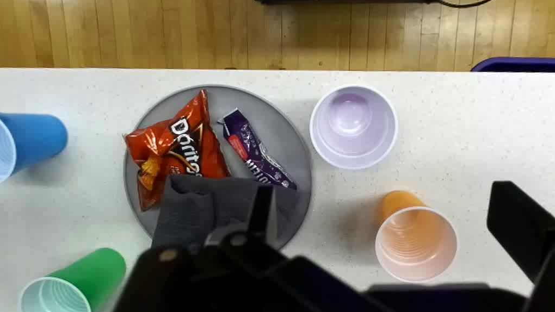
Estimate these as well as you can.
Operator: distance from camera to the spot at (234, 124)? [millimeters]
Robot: 522 millimeters.
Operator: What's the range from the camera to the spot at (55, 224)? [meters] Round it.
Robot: 0.62 meters.
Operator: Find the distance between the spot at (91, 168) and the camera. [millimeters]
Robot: 593 millimeters.
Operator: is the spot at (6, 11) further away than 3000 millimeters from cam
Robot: Nope.
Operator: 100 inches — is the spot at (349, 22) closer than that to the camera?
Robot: Yep.
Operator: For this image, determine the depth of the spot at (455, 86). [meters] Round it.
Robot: 0.50 meters.
